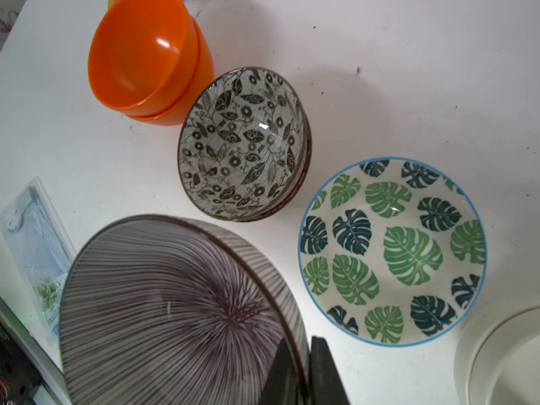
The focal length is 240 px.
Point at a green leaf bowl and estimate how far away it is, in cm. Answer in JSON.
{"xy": [393, 249], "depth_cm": 20.7}
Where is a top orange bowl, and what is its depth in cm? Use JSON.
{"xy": [144, 43], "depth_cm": 25.2}
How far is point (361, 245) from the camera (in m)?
0.214
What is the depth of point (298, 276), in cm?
24.6
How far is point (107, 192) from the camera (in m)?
0.308
